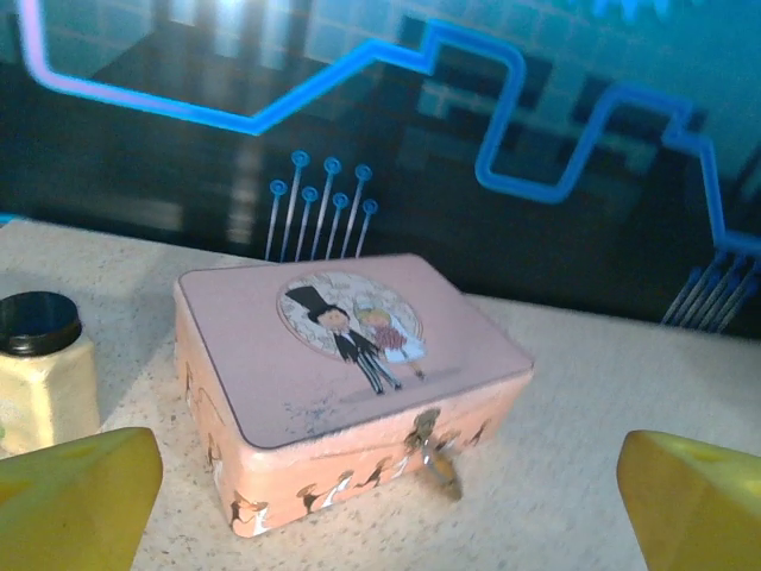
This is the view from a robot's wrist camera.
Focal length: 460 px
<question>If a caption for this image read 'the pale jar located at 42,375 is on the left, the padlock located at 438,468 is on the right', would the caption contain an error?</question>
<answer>no</answer>
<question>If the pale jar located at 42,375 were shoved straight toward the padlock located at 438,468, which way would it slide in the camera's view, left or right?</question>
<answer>right</answer>
